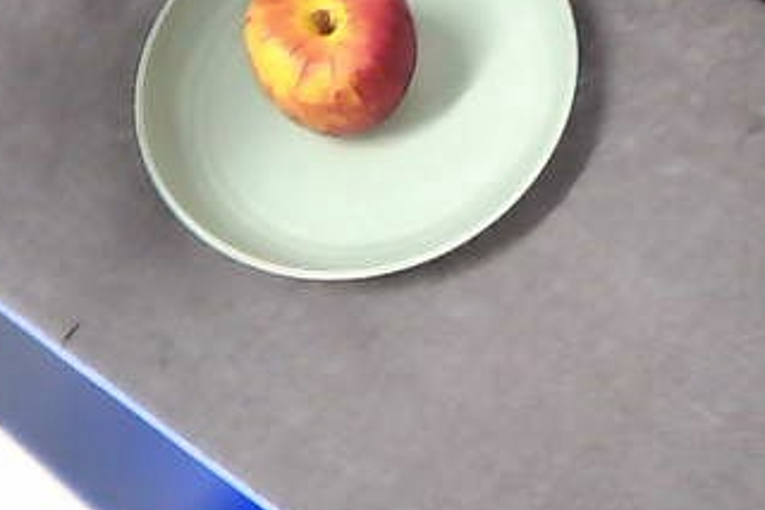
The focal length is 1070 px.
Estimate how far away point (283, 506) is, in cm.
44.5
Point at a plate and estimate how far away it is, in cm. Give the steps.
Location: (300, 202)
Edge pixels: (137, 83), (574, 83)
Size in the image = 574 - 137 = 437 px
Real size ~ 19.7 cm
Distance = focal length * real size / size in the image = 1070 * 19.7 / 437 = 48.2 cm
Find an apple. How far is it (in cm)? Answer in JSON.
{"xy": [331, 39], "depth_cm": 43.9}
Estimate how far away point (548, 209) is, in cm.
47.5
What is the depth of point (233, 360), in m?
0.469
